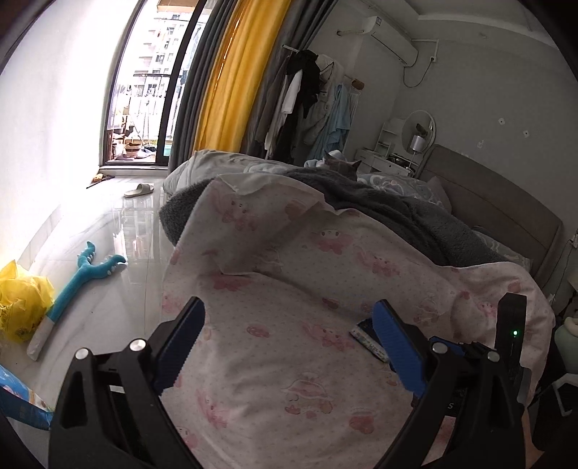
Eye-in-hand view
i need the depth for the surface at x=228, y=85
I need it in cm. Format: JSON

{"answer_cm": 140.0}

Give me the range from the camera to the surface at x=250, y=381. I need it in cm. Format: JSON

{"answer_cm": 19.9}

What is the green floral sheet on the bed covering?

The floral sheet is not green; it is pale with pinkish flowers, and it covers the bed.

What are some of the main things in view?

Bed, curtains, hanging clothes, round mirror, air conditioner, plastic bag

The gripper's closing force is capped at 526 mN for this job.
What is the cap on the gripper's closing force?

526 mN

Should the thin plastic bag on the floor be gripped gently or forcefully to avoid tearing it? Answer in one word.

Gently

